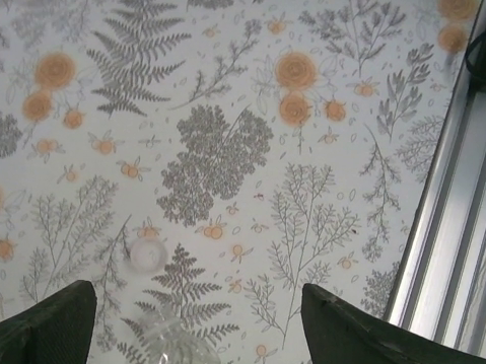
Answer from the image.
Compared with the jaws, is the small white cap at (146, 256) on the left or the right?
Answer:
Left
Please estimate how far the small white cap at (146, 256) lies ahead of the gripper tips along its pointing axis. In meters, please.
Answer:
0.137 m
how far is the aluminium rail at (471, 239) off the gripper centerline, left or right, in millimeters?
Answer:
Right 247 mm
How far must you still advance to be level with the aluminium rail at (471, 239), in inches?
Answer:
5.9 in
